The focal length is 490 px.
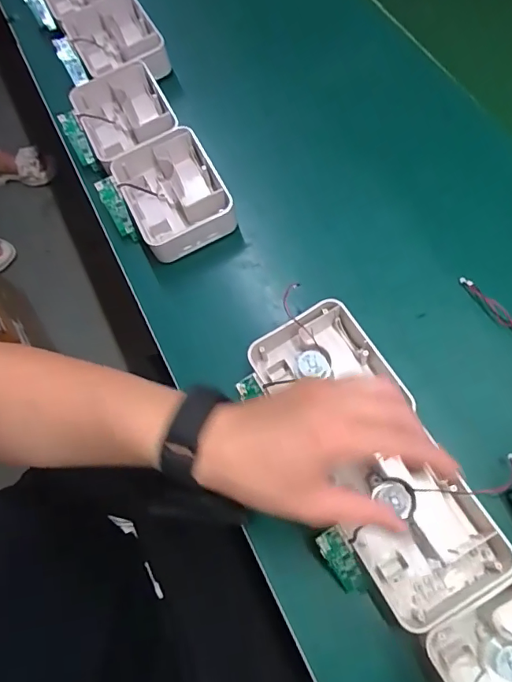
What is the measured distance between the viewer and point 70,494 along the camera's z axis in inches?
18.44

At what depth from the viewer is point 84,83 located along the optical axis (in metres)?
0.609

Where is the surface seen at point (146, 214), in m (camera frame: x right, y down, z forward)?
(-0.122, -0.142, 0.552)

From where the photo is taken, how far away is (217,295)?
58.7 centimetres

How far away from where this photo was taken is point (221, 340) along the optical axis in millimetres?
636

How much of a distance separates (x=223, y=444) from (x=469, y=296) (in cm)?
30.6

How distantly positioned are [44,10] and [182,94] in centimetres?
22.3

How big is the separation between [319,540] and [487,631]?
137mm

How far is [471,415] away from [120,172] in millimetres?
450

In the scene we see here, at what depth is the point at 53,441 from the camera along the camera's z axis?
1.184 feet

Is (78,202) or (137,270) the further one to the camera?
(78,202)

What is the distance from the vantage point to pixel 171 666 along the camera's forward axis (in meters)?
0.448

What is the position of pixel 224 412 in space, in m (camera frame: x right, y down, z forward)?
(-0.021, 0.046, 0.319)

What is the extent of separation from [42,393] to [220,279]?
267mm

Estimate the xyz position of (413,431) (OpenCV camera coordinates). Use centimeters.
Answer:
(9.3, 5.3, 29.1)

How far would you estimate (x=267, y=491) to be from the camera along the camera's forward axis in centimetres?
29.6

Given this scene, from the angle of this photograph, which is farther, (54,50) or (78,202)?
(78,202)

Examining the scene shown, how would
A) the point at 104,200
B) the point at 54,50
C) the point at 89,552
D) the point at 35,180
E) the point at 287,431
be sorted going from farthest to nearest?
the point at 35,180
the point at 54,50
the point at 104,200
the point at 89,552
the point at 287,431

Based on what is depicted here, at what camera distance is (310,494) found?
0.294m

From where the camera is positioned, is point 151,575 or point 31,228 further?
point 31,228

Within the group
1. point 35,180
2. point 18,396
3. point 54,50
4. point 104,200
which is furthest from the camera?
point 35,180

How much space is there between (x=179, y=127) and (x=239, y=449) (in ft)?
1.280

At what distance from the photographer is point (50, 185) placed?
1.500 meters
